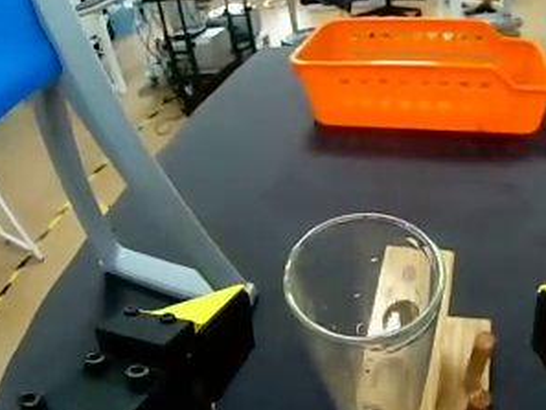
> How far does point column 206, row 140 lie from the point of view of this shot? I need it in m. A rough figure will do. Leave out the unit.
0.5
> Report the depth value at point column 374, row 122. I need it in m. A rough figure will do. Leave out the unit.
0.4
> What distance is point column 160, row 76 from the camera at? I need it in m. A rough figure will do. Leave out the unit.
2.8
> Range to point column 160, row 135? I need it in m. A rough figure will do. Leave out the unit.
2.2
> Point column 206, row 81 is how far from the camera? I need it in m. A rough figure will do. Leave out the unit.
2.4
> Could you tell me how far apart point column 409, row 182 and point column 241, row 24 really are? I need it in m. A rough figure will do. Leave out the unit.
2.6
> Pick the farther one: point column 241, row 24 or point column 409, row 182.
point column 241, row 24
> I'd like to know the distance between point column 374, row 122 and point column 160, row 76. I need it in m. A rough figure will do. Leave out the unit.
2.7
